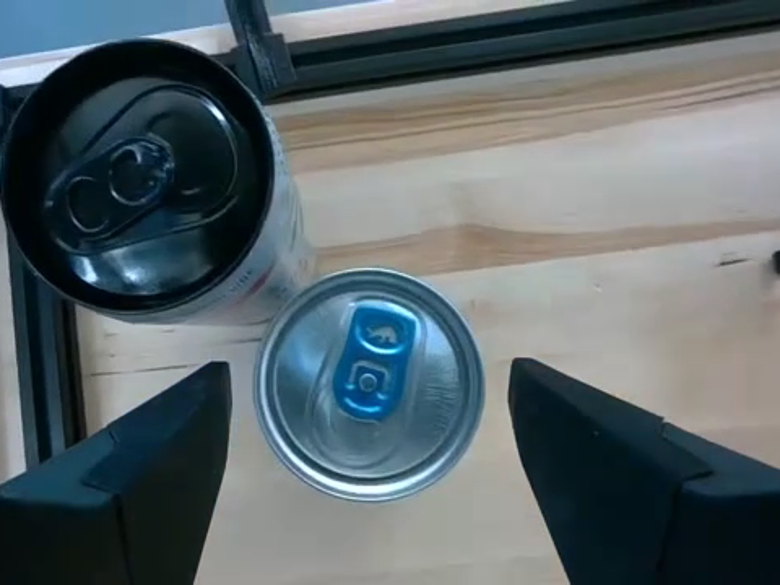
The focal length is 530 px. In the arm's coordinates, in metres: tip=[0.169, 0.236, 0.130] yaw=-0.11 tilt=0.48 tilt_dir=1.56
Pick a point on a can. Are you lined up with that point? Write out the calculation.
Can: at (369, 366)
Where the gripper would land: (366, 385)
Offset right in the image: about 0.001 m
Offset up in the image: about 0.005 m
Image right, in the arm's axes = (cos(yaw), sin(yaw)) = (cos(-0.11), sin(-0.11)) = (0.994, -0.110)
Image up, in the arm's axes = (-sin(yaw), cos(yaw)) = (0.110, 0.994)
Move = offset right * image right + offset up * image up = 0.001 * (0.994, -0.110) + 0.005 * (0.110, 0.994) = (0.002, 0.005) m
Goal = tip + move = (0.169, 0.236) + (0.002, 0.005) = (0.171, 0.241) m
Distance to move = sqrt(0.002^2 + 0.005^2) = 0.005 m
Lined up (within 0.02 m)? 0.005 < 0.02, so yes
